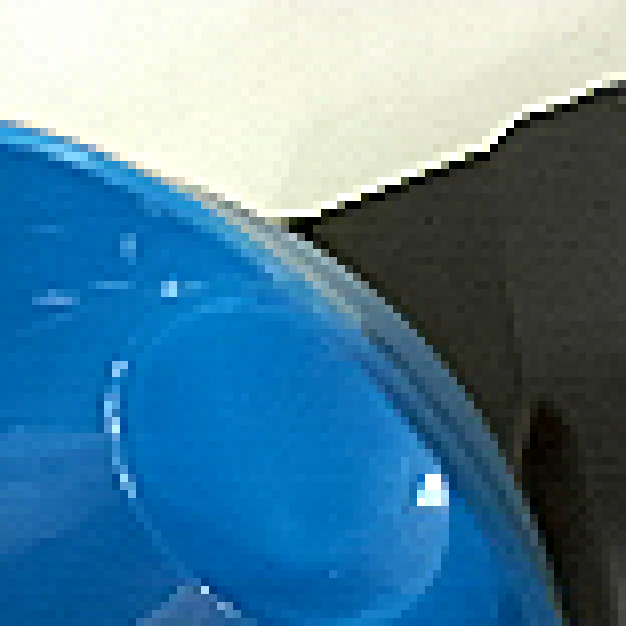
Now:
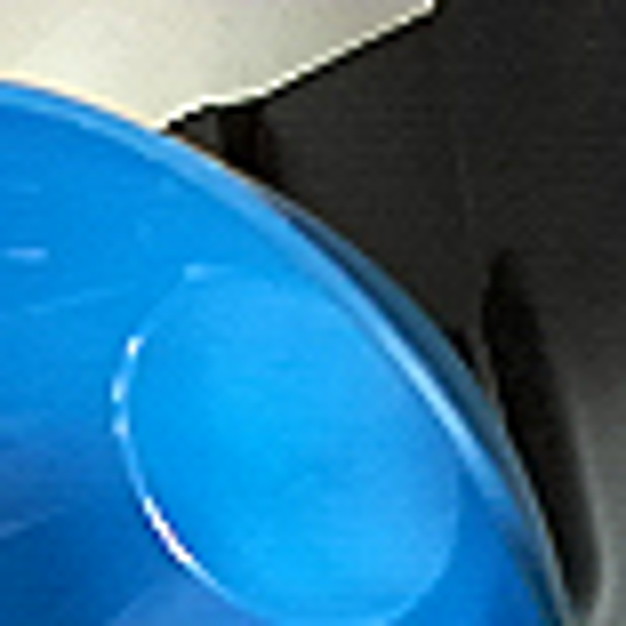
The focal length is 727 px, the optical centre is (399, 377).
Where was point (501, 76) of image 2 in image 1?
[552, 225]
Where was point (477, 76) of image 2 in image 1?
[529, 222]
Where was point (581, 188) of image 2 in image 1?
out of view
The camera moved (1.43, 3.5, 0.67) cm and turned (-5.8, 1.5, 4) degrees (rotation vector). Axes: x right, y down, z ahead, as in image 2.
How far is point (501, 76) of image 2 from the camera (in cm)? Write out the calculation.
Match in image 1: (552, 225)
Lens distortion: small
Without the rotation = (552, 225) rotated by (5.8, -1.5, -4) degrees = (522, 137)
Disparity in y = 137 − 76 = 61 px
Pixels from centre = 137 − 377 = -240 px
Depth = (focal length × move down − pixels from centre × move ahead) / disparity = (727 × 3.5 − (-240) × 0.67) / 61 = (2544.5 − (-160.8)) / 61 = 2705.3 / 61 = 44.3 cm
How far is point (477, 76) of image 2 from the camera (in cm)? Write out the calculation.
Match in image 1: (529, 222)
Lens distortion: small
Without the rotation = (529, 222) rotated by (5.8, -1.5, -4) degrees = (499, 136)
Disparity in y = 136 − 76 = 60 px
Pixels from centre = 136 − 377 = -241 px
Depth = (focal length × move down − pixels from centre × move ahead) / disparity = (727 × 3.5 − (-241) × 0.67) / 60 = (2544.5 − (-161.47)) / 60 = 2705.97 / 60 = 45.1 cm
